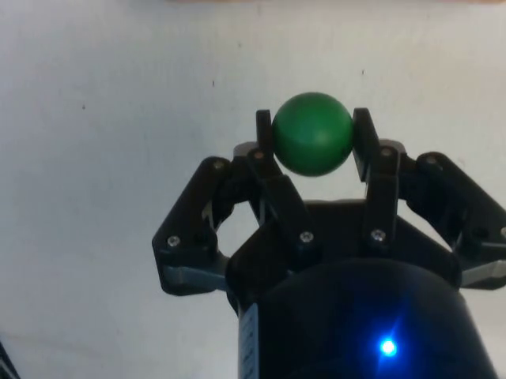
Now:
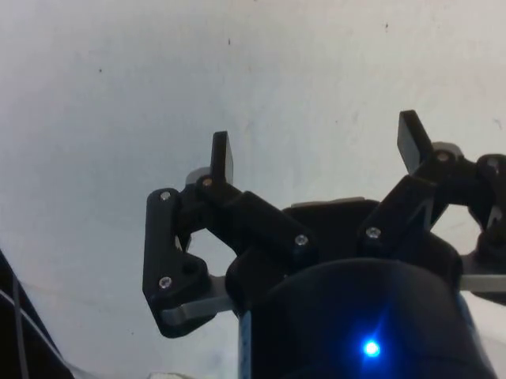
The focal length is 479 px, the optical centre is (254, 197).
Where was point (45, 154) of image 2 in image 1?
[24, 187]
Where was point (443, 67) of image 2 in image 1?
[418, 112]
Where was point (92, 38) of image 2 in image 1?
[80, 77]
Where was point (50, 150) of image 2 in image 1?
[30, 184]
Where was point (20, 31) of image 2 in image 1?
[7, 68]
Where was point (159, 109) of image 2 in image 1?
[145, 145]
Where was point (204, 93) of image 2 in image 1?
[190, 131]
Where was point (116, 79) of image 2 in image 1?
[103, 116]
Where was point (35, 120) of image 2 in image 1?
[17, 154]
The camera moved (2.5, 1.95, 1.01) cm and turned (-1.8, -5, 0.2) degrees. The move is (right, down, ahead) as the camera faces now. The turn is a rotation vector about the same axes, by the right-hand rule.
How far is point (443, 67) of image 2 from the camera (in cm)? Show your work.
In image 1: (418, 112)
Lens distortion: small
Corrected for the turn = (418, 112) rotated by (1.8, 5, -0.2) degrees = (467, 92)
Shift in y = 92 − 67 = 25 px
Pixels from centre = 92 − 197 = -105 px
Depth = (focal length × move down − pixels from centre × move ahead) ÷ shift = (479 × 1.95 − (-105) × 1.01) ÷ 25 = (934.05 − (-106.05)) ÷ 25 = 1040.1 ÷ 25 = 41.6 cm
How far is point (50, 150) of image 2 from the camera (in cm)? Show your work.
In image 1: (30, 184)
Lens distortion: small
Corrected for the turn = (30, 184) rotated by (1.8, 5, -0.2) degrees = (79, 170)
Shift in x = 79 − 50 = 29 px
Pixels from centre = 79 − 254 = -175 px
Depth = (focal length × move right − pixels from centre × move ahead) ÷ shift = (479 × 2.5 − (-175) × 1.01) ÷ 29 = (1197.5 − (-176.75)) ÷ 29 = 1374.25 ÷ 29 = 47.4 cm
